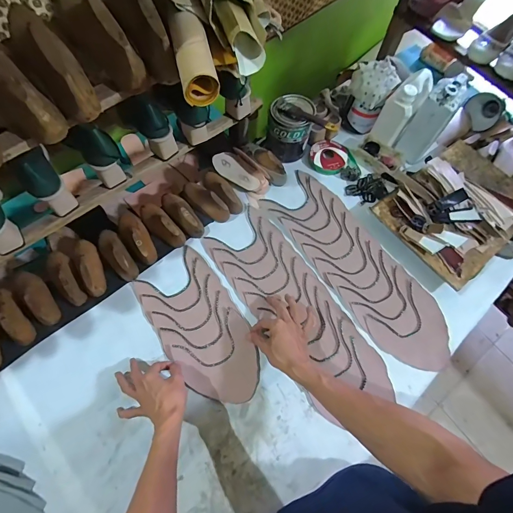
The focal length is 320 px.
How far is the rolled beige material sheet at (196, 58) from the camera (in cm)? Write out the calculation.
Edge pixels: (183, 11), (204, 106)
Actual span: about 14.2 cm
Apparent span = sqrt((204 - 183)^2 + (106 - 11)^2) = 97 px
Depth = focal length * actual span / apparent span = 320 * 14.2 / 97 = 46.8 cm
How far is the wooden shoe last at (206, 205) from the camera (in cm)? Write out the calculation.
Edge pixels: (183, 188), (229, 216)
Actual span: about 12.9 cm
Apparent span = sqrt((229 - 183)^2 + (216 - 188)^2) = 54 px
Depth = focal length * actual span / apparent span = 320 * 12.9 / 54 = 76.4 cm
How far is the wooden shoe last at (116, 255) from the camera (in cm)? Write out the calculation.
Edge pixels: (101, 232), (133, 280)
Actual span: about 12.5 cm
Apparent span = sqrt((133 - 101)^2 + (280 - 232)^2) = 58 px
Depth = focal length * actual span / apparent span = 320 * 12.5 / 58 = 69.0 cm
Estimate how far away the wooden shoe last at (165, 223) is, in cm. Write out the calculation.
Edge pixels: (142, 205), (180, 247)
Actual span: about 12.8 cm
Apparent span = sqrt((180 - 142)^2 + (247 - 205)^2) = 57 px
Depth = focal length * actual span / apparent span = 320 * 12.8 / 57 = 71.9 cm
